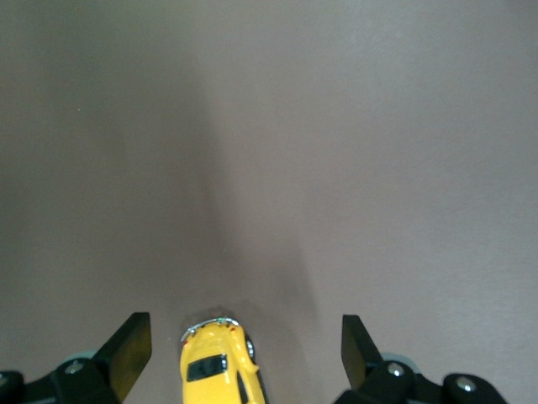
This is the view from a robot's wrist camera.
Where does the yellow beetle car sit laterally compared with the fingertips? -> left: 1.9 cm
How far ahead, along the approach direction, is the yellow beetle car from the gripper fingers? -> 2.1 cm
